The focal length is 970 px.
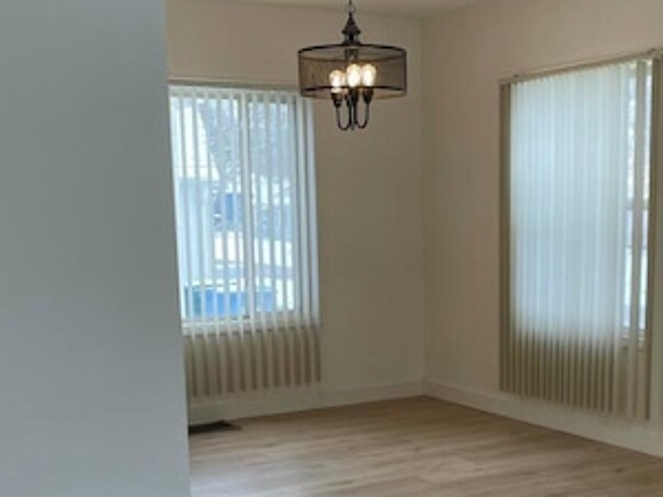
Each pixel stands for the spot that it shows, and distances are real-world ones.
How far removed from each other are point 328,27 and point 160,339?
4494mm

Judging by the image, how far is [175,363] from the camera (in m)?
2.75

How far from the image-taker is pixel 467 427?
6217 mm

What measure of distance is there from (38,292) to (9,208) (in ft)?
0.73

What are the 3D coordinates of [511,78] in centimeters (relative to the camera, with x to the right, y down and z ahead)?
(115, -107, 626)

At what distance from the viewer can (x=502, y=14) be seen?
6.40 m

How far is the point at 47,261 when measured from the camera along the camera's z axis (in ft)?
8.54

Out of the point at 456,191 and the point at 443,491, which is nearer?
the point at 443,491

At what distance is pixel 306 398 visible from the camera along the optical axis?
689 cm

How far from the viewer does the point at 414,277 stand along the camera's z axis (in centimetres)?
730

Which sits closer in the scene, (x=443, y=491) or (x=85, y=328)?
(x=85, y=328)

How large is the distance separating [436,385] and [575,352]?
165 cm

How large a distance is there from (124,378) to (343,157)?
174 inches

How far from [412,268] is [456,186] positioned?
73cm

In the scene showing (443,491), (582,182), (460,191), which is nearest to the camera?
(443,491)

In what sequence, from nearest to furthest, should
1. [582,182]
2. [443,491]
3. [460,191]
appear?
1. [443,491]
2. [582,182]
3. [460,191]

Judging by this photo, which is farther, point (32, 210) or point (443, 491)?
point (443, 491)

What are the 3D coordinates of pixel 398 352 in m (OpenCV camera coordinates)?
(0.51, 0.78, 7.25)

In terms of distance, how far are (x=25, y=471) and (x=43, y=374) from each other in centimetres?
26

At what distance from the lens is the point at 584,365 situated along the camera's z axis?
5712mm

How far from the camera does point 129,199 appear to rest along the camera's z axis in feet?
8.87

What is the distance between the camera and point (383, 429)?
6222 millimetres

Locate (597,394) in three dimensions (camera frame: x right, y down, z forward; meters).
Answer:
(1.58, 0.86, 5.61)
